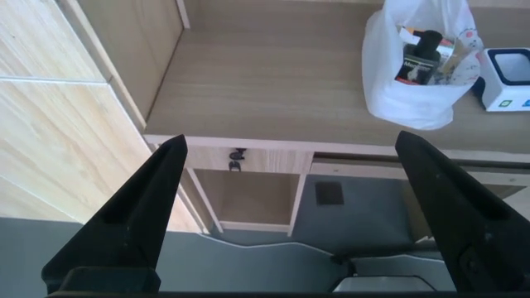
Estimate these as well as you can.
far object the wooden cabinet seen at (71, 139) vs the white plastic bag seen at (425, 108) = wooden cabinet
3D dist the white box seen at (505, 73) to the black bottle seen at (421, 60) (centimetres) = 18.3
